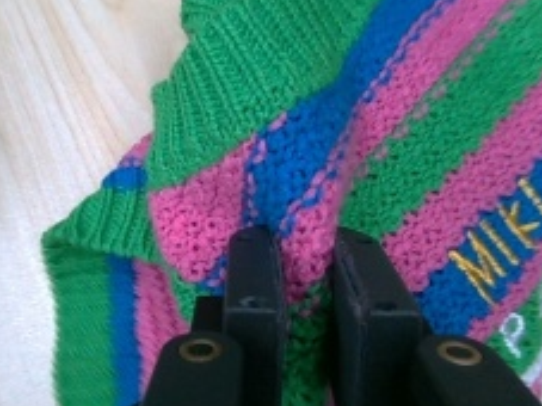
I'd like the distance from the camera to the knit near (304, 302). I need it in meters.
It's about 0.090 m away.
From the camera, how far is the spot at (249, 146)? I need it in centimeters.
It's about 9.6 cm away.
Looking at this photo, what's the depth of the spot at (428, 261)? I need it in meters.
Depth: 0.119 m.
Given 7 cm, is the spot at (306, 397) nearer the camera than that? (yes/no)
No.
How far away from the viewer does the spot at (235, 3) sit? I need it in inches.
4.1 in, roughly.
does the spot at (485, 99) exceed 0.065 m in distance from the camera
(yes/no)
Yes.
